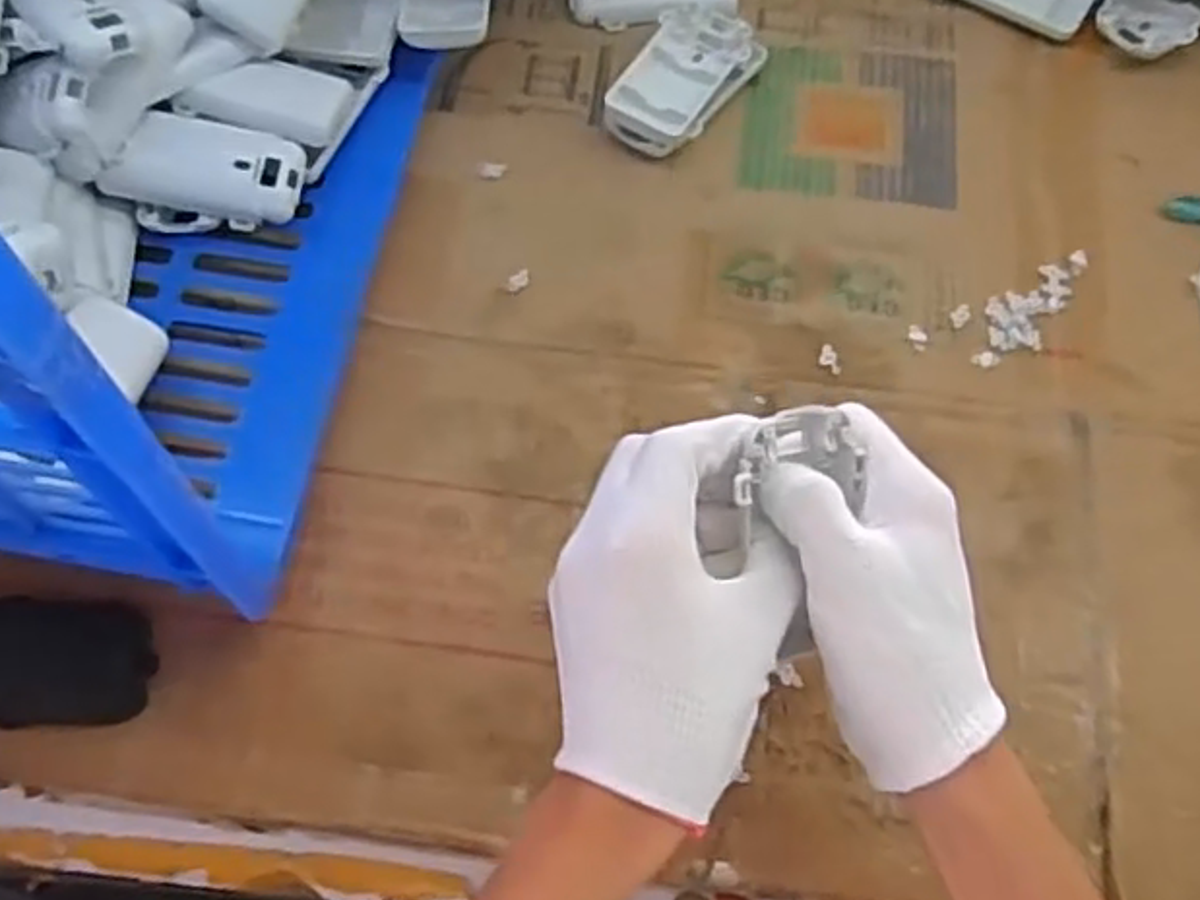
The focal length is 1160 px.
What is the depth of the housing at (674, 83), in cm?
63.0
